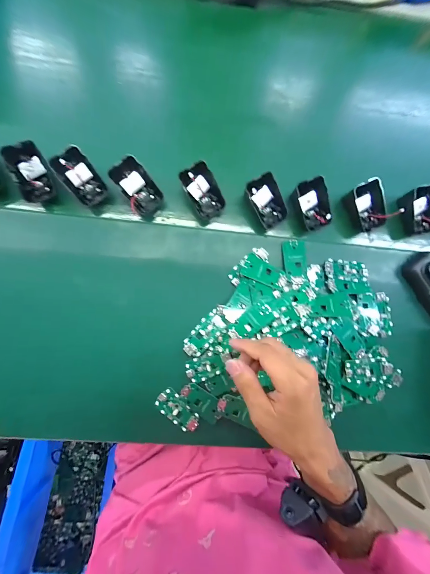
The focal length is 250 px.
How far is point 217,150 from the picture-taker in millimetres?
970

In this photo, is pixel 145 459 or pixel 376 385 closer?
pixel 376 385

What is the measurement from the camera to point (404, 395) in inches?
15.71

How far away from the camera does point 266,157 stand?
36.03 inches

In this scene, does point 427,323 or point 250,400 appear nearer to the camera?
point 250,400

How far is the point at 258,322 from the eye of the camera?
1.078 feet

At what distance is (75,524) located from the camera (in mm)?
603

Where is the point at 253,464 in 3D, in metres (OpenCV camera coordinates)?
(0.061, 0.278, 0.389)

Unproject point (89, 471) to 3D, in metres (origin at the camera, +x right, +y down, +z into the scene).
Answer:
(-0.317, 0.463, 0.624)

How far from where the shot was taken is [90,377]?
0.86m

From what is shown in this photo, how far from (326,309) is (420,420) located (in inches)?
9.73

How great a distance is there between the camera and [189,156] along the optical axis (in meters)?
1.01

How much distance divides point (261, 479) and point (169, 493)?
139 millimetres

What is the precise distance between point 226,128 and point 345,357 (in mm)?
939

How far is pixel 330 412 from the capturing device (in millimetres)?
334

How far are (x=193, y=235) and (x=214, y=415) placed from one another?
247mm

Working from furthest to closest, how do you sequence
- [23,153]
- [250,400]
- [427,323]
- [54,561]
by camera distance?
[54,561] → [427,323] → [23,153] → [250,400]

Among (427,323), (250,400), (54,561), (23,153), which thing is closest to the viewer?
(250,400)

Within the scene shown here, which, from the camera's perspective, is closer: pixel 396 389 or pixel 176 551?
pixel 176 551

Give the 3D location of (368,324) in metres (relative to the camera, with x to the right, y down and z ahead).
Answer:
(0.215, 0.053, 0.346)

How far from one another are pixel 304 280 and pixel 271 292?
0.05 m

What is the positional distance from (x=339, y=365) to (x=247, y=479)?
225 millimetres

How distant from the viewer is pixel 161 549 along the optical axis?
0.882 ft
